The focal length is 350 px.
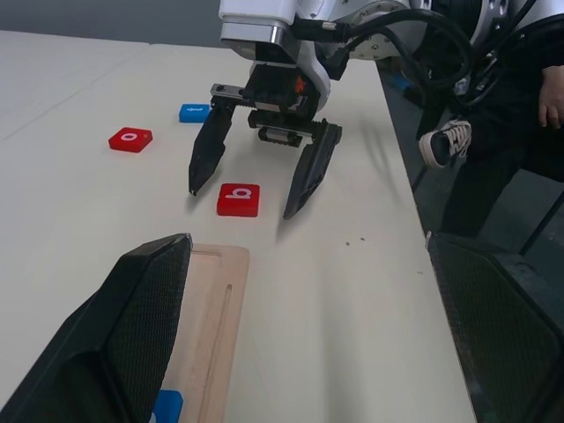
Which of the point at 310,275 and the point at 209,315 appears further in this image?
the point at 310,275

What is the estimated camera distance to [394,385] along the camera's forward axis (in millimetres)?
168

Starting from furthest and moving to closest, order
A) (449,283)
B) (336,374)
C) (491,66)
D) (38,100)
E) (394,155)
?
(38,100) → (394,155) → (491,66) → (336,374) → (449,283)

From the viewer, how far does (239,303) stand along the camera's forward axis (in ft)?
0.644

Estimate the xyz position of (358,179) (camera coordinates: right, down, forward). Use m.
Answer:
(0.068, -0.029, 0.306)

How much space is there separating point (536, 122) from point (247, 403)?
3.371 ft

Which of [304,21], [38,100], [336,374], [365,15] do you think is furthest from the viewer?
[38,100]

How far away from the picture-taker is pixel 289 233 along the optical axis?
9.76 inches

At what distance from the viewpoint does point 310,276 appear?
21.9 centimetres

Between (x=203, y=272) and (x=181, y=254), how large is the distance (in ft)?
0.394

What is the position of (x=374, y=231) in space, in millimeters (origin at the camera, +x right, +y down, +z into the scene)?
(69, 14, 255)

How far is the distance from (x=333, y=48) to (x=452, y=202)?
91.2 cm

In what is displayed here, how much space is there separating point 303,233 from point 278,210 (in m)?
0.031

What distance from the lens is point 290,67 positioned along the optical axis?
0.232 m

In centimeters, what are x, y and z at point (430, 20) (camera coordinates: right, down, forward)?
(8.9, -11.4, 20.4)

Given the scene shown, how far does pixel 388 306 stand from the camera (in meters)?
0.204

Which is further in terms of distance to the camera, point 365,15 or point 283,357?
point 365,15

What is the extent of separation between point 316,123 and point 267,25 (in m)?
0.088

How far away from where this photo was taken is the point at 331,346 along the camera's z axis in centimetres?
18.2

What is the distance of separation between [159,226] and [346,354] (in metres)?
0.152

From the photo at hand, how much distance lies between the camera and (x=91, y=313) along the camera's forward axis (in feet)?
0.205

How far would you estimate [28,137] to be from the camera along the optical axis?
13.36 inches
